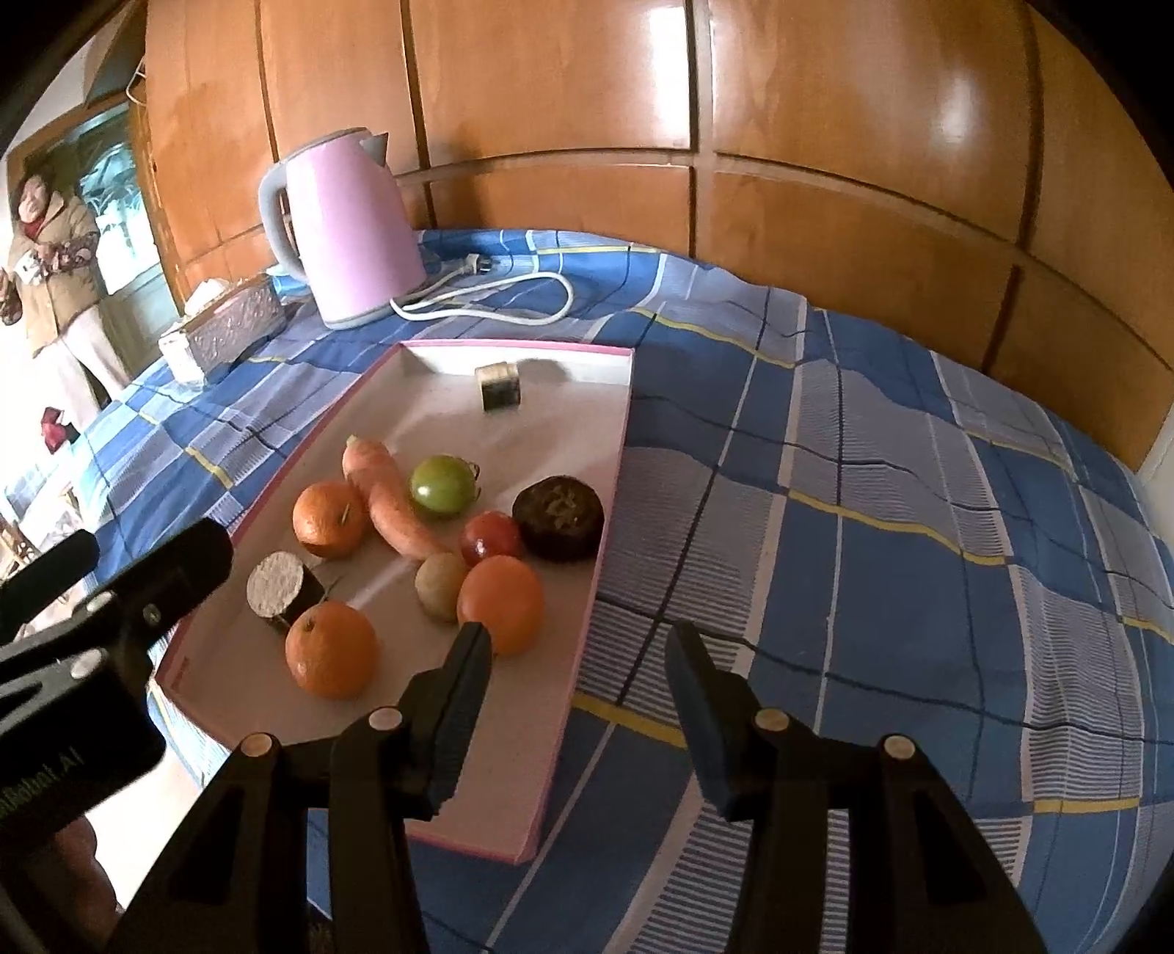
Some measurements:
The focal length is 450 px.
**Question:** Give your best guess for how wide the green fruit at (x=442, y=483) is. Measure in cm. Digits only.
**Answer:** 3.4

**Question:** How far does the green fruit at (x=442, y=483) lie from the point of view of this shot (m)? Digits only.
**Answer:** 0.213

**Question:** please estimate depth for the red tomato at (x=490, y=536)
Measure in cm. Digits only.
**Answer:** 19.2

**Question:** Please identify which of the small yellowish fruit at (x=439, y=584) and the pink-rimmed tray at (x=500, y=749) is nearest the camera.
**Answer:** pink-rimmed tray

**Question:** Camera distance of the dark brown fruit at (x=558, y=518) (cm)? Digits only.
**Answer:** 19.9

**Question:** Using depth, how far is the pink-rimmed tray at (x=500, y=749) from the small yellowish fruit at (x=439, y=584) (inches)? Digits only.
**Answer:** 2.8

